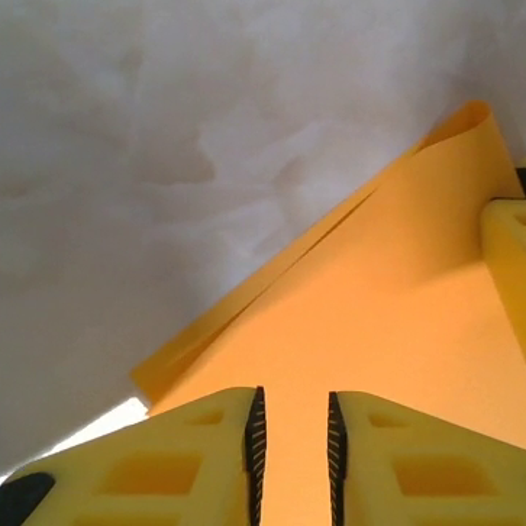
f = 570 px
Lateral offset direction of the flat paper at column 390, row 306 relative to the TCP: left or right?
Easy: right.
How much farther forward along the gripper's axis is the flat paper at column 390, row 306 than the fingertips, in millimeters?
Still 37 mm.
